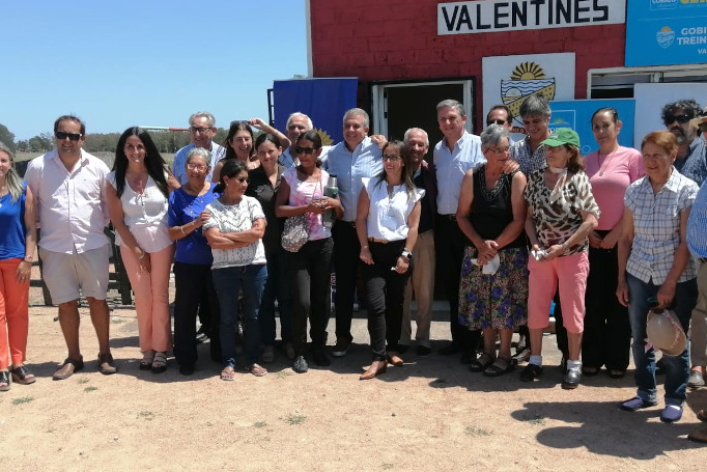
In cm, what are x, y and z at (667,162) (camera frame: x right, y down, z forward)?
(183, -43, 359)

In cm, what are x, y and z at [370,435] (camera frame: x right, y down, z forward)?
(10, 117, 369)

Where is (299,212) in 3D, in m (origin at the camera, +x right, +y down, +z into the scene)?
(-0.40, -0.18, 4.56)

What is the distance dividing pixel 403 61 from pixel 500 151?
9.76ft

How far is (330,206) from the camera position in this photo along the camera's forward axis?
456 cm

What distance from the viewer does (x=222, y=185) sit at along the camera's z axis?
182 inches

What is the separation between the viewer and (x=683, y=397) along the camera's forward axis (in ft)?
12.4

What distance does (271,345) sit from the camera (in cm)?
504

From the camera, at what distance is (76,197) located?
179 inches

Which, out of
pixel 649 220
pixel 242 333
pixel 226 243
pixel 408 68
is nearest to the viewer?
pixel 649 220

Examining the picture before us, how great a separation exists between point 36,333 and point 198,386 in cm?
263

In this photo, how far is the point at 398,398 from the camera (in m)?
4.22

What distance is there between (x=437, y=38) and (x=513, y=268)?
10.7 ft

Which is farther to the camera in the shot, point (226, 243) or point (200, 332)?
point (200, 332)

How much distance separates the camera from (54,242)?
455 centimetres

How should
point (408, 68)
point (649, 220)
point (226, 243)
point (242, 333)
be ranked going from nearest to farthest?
point (649, 220) → point (226, 243) → point (242, 333) → point (408, 68)

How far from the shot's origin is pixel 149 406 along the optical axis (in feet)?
13.8

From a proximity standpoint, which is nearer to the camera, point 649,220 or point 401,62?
point 649,220

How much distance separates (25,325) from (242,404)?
184 centimetres

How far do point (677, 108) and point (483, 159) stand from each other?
146cm

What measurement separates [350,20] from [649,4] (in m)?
3.09

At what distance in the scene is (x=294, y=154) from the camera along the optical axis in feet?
16.3
